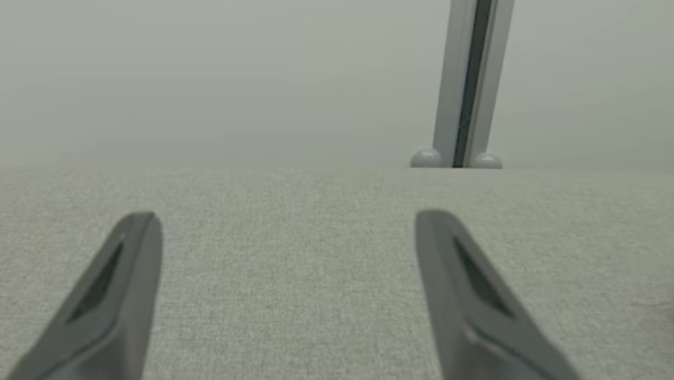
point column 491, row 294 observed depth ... 88 mm
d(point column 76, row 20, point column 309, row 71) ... 276 mm
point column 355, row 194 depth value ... 440 mm
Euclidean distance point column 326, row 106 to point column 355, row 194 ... 361 mm
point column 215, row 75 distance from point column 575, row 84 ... 432 mm
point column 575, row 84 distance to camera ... 777 mm
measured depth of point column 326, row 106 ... 784 mm
